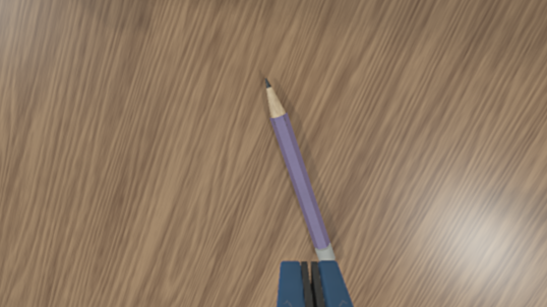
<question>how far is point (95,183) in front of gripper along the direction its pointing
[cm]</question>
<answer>10.5 centimetres along the approach axis.</answer>
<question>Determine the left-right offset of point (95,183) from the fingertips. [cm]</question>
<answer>For point (95,183): 10.8 centimetres to the left.</answer>
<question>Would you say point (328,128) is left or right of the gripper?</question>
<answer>For point (328,128), it's right.</answer>
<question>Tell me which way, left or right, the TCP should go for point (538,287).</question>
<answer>The answer is right.</answer>
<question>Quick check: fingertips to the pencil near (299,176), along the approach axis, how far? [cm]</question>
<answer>About 9.4 centimetres along the axis.</answer>
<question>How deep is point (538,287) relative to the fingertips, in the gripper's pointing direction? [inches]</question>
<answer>Roughly 3.8 inches.</answer>
